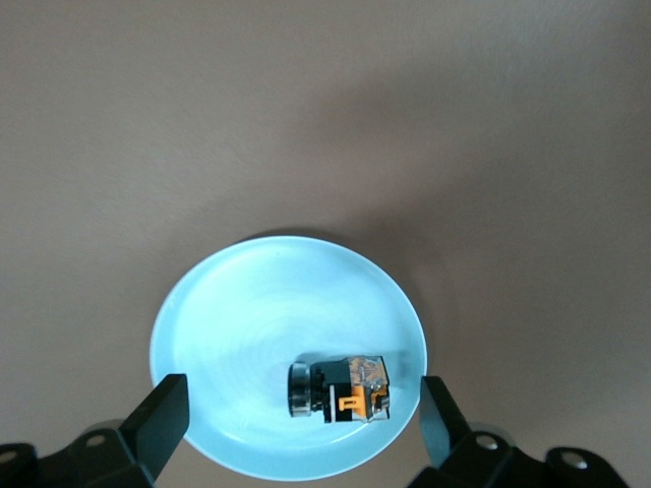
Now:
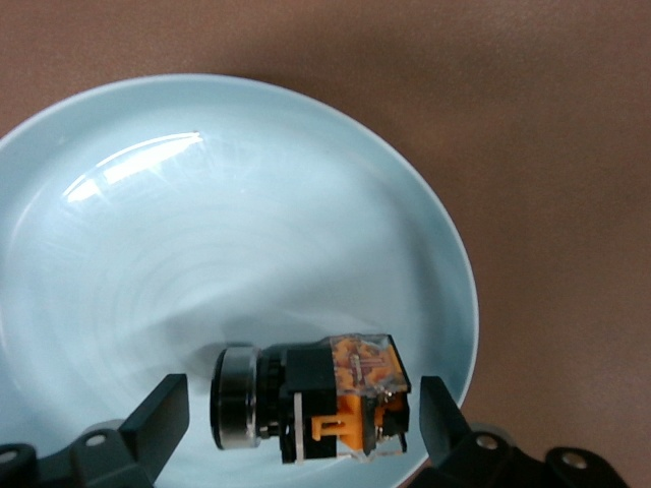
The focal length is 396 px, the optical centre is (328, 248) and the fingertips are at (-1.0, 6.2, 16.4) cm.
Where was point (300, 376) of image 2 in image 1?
[332, 377]
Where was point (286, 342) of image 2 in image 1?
[324, 360]
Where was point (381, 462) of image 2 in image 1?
[377, 424]
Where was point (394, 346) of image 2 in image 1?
[383, 361]
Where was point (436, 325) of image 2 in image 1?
[406, 351]
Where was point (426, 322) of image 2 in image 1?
[401, 350]
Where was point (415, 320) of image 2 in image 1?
[395, 349]
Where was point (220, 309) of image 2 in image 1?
[289, 342]
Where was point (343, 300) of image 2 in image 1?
[355, 337]
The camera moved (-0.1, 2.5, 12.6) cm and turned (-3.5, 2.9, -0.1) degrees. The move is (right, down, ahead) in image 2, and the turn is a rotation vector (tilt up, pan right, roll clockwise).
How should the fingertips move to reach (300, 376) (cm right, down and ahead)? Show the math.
Same point in image 1: (332, 377)
Lens distortion: small
Without the rotation = (332, 377) rotated by (3.5, -2.9, 0.1) degrees = (312, 351)
Shift in y = 351 - 376 = -25 px
Pixels from centre = 351 - 248 = 103 px
Depth = (focal length * move down - pixels from centre * move ahead) / shift = (396 * 2.5 - 103 * 12.6) / (-25) = (990 - 1297.8) / (-25) = -307.8 / (-25) = 12.3 cm
Right of the camera = (x - centre x) * depth / focal length = (300 - 328) * 12.3 / 396 = -0.9 cm
Down from the camera = (y - centre y) * depth / focal length = (376 - 248) * 12.3 / 396 = 4.0 cm
From the fingertips = (right, down, depth) - fingertips = (-0.9, 4.0, 12.3) - (-1.0, 6.2, 16.4) = (0.1, -2.2, -4.1) cm
If I closed now, would that point be between the fingertips? no
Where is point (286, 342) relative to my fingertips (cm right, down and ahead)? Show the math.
Same point in image 1: (324, 360)
Lens distortion: small
Without the rotation = (324, 360) rotated by (3.5, -2.9, 0.1) degrees = (304, 334)
Shift in x = 304 - 286 = 18 px
Pixels from centre = 304 - 328 = -24 px
Depth = (focal length * move right - pixels from centre * move ahead) / shift = (396 * (-0.1) - (-24) * 12.6) / 18 = (-39.6 - (-302.4)) / 18 = 262.8 / 18 = 14.6 cm
Right of the camera = (x - centre x) * depth / focal length = (286 - 328) * 14.6 / 396 = -1.5 cm
Down from the camera = (y - centre y) * depth / focal length = (342 - 248) * 14.6 / 396 = 3.5 cm
From the fingertips = (right, down, depth) - fingertips = (-1.5, 3.5, 14.6) - (-1.0, 6.2, 16.4) = (-0.5, -2.7, -1.8) cm
If I closed now, would that point be between the fingertips? no
